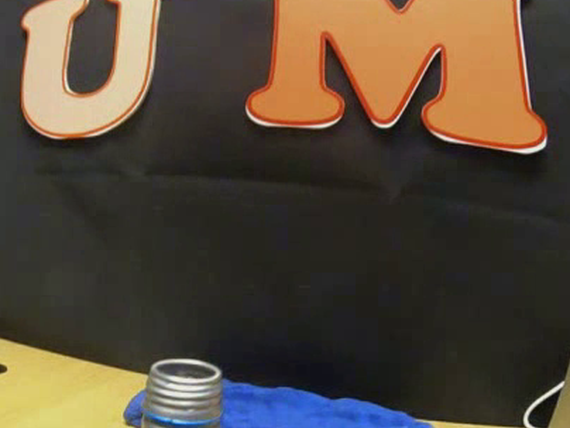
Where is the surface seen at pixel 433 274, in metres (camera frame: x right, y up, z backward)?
(0.177, -0.074, -0.509)

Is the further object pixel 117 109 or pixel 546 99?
pixel 117 109

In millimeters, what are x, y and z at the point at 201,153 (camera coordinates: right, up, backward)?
(-105, 91, -576)

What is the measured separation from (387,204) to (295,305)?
179 mm

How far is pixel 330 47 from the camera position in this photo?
546mm

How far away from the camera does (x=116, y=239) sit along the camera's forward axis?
1.978 ft

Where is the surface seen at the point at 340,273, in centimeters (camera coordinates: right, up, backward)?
(6.7, -7.8, -53.3)

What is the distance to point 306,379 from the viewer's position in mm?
547

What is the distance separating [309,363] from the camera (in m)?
0.54

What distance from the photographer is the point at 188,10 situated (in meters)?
0.60

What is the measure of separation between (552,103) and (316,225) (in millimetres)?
353

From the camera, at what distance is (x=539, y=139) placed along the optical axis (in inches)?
18.77

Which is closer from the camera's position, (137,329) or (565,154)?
(565,154)

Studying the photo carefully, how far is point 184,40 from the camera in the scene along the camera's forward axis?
59.5cm

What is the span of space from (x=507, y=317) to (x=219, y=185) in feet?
1.31

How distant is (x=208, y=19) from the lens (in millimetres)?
590

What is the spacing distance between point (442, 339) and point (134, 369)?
443mm

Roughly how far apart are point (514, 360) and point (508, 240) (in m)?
0.17

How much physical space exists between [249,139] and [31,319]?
1.607 ft

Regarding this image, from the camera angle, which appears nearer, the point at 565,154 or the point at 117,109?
the point at 565,154

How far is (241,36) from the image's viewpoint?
574 millimetres
